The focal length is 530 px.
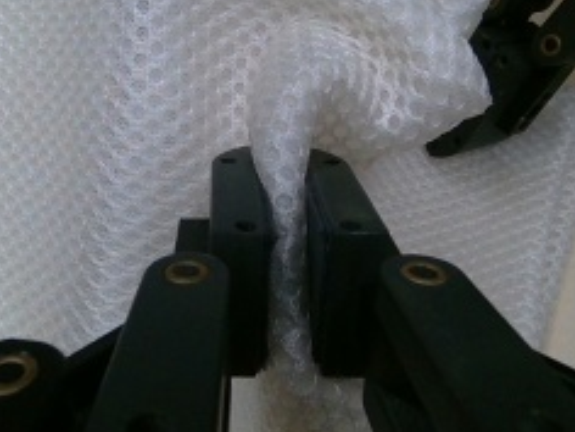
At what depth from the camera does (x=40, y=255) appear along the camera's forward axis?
0.421 feet

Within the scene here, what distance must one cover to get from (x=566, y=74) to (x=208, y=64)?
94 millimetres

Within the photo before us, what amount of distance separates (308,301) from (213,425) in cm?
4.1

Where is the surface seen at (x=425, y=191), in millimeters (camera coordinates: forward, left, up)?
(169, -42, 8)

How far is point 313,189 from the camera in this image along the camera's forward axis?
93 millimetres

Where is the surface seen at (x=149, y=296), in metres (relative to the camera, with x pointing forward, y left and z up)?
(0.068, 0.018, -0.010)

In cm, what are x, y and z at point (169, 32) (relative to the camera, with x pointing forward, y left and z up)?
(10.8, 2.5, 3.8)

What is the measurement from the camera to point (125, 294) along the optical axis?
12.5 cm

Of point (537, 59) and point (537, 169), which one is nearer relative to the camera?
point (537, 59)

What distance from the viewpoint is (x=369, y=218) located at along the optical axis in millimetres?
83

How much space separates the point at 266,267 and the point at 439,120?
55 millimetres

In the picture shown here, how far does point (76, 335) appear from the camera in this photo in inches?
5.05

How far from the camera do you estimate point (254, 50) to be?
0.11 metres

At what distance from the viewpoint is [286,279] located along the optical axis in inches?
3.62

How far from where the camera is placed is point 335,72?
103mm

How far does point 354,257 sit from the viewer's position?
80 mm

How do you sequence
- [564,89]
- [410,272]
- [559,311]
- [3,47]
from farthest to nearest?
1. [564,89]
2. [559,311]
3. [3,47]
4. [410,272]

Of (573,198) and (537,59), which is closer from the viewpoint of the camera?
(537,59)

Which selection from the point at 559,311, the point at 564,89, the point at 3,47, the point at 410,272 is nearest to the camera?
the point at 410,272

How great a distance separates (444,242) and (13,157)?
12.4 centimetres

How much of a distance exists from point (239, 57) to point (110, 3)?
0.03 m

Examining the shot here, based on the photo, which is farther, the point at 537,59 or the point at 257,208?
the point at 537,59

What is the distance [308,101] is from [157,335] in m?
0.06
